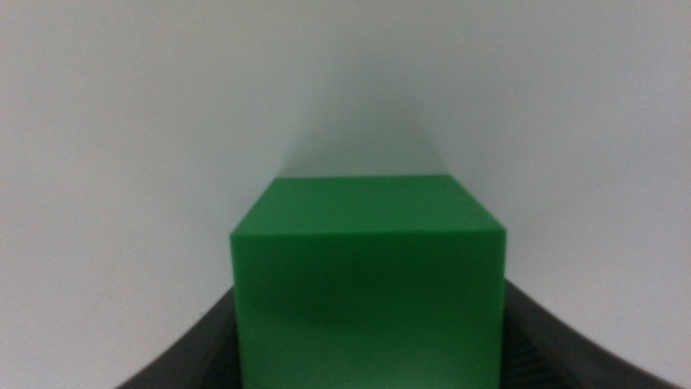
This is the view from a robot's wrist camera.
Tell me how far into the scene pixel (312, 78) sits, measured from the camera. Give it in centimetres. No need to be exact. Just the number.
14
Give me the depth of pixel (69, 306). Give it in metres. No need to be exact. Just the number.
0.15
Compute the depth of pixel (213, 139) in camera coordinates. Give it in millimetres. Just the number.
142
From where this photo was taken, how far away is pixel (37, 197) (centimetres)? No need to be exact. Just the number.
14
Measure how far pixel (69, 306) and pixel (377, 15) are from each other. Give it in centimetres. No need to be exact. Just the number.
13
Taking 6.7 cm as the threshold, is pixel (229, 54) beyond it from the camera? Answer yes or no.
yes
